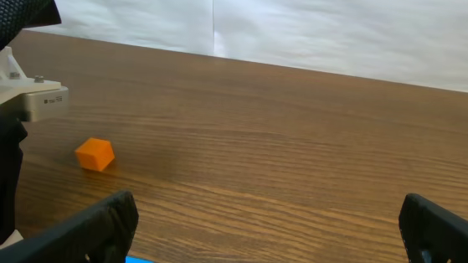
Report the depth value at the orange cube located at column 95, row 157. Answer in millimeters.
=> 316
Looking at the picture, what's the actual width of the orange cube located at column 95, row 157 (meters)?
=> 0.042
